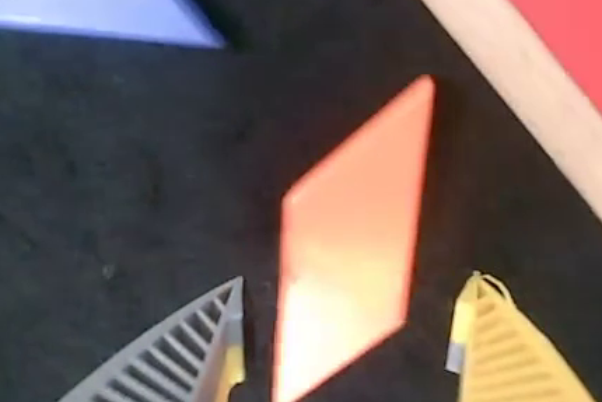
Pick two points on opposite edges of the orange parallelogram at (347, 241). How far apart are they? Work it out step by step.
Real size ~ 2.7 cm
Endpoints: (280, 233), (415, 250)
Size in the image = sqrt((415 - 280)**2 + (250 - 233)**2) = 136 px
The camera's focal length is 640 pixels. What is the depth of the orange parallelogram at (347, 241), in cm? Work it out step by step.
Depth = focal length * real size / size in the image = 640 * 2.7 / 136 = 12.7 cm
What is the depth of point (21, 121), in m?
0.134
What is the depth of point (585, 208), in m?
0.122
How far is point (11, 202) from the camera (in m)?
0.139
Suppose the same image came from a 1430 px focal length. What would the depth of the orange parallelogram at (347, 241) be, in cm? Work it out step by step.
Depth = focal length * real size / size in the image = 1430 * 2.7 / 136 = 28.4 cm
